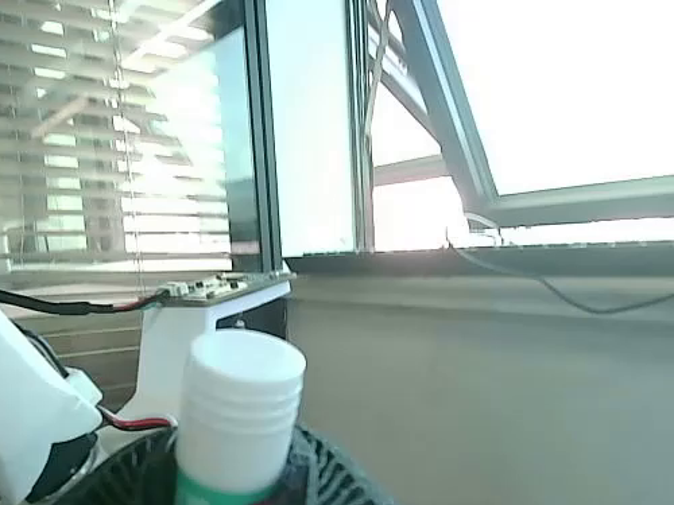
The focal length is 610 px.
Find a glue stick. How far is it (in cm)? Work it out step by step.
Position in the image: (223, 434)
Endpoints: (176, 485), (272, 496)
Apparent size = sqrt((272 - 176)^2 + (496 - 485)^2) = 97 px
Actual size ≈ 1.7 cm
Depth = focal length * actual size / apparent size = 610 * 1.7 / 97 = 10.7 cm
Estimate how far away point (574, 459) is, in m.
0.50
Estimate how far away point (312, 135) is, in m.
0.82
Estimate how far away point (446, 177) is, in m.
0.80
